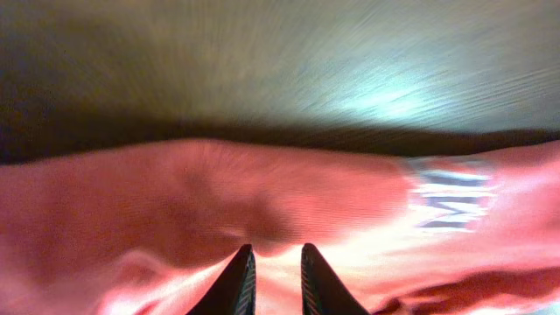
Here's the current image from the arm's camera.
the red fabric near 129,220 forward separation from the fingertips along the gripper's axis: 0.01 m.
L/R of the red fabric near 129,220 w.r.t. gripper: Left.
